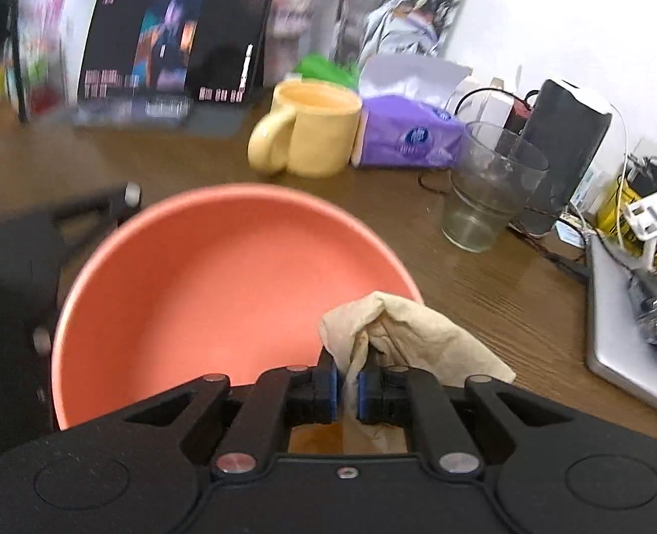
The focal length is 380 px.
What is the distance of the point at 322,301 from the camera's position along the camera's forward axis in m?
0.166

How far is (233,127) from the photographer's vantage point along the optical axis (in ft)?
1.481

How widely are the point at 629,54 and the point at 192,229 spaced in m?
0.589

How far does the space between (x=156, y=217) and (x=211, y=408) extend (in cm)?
6.7

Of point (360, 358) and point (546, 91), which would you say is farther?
point (546, 91)

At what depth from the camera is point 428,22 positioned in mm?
458

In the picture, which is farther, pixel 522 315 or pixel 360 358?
pixel 522 315

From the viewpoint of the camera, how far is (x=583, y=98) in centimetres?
27.2

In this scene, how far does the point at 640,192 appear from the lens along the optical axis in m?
0.375

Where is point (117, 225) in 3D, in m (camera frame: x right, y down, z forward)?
(-0.095, -0.018, 0.150)

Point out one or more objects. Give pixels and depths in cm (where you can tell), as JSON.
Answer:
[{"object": "clear glass", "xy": [488, 187]}, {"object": "bowl", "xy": [225, 288], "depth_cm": 15.2}, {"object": "tablet", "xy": [175, 46], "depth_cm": 44.7}, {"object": "purple tissue pack", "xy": [410, 139], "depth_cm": 40.7}, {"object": "yellow mug", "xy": [314, 134], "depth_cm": 35.8}, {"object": "beige paper towel", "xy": [412, 337], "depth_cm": 11.4}]

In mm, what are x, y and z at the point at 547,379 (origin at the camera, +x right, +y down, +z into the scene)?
(172, 89, 253)

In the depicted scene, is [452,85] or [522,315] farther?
[452,85]

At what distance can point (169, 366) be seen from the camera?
0.141 m

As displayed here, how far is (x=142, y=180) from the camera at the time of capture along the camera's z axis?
34.6cm

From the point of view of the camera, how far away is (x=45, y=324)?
0.358ft

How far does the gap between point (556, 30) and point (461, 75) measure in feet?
0.648

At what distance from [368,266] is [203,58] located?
0.470m
